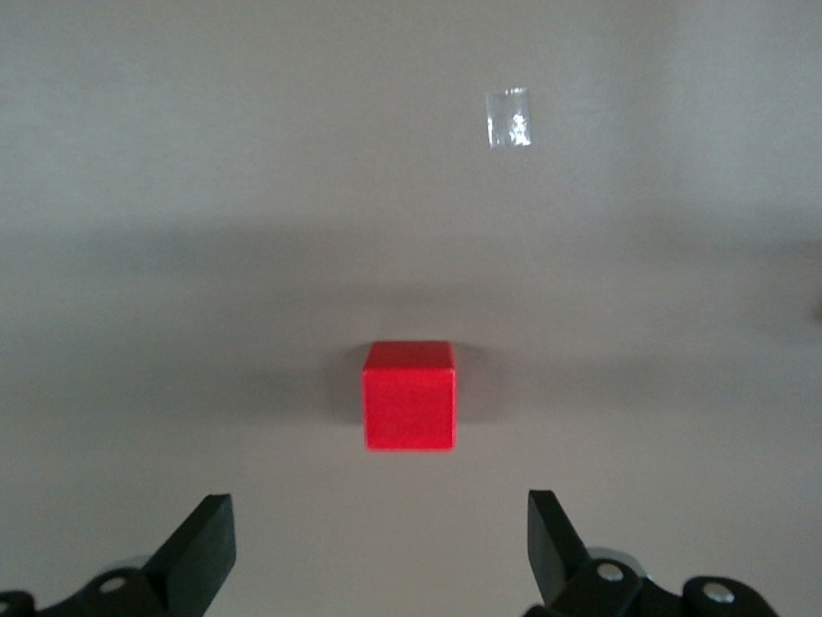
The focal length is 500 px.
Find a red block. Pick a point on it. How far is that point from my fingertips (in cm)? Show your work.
Where the fingertips would meet: at (383, 502), depth ~ 16.4 cm
Red block: at (407, 393), depth ~ 26.5 cm
Forward = object depth - fingertip depth = 26.5 - 16.4 = 10.1 cm
Right of the fingertips ~ 0.6 cm
Down from the fingertips ~ -2.0 cm
Straight-line distance = sqrt(forward**2 + right**2 + down**2) = sqrt(10.1**2 + 0.6**2 + (-2.0)**2) = 10.3 cm
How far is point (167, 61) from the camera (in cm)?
26.6
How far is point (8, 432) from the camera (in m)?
0.326
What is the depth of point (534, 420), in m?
0.317
